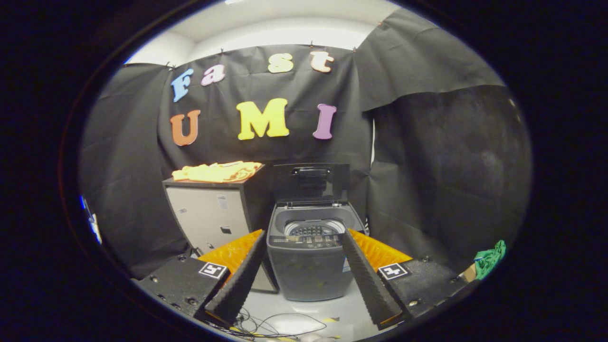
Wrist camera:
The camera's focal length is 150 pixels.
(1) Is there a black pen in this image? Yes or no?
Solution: No.
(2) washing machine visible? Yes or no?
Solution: Yes.
